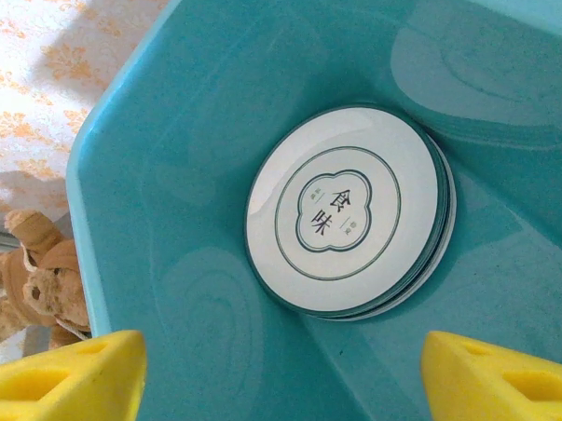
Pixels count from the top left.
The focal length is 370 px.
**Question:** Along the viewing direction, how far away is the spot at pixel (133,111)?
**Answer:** ~272 mm

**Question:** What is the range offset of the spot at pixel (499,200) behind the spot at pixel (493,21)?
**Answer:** ~140 mm

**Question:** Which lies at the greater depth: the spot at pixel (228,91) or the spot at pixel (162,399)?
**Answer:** The spot at pixel (228,91)

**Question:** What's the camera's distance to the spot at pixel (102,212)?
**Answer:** ~243 mm

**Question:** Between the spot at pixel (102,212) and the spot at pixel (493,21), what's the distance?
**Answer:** ~235 mm

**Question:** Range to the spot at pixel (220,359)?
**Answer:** ~221 mm

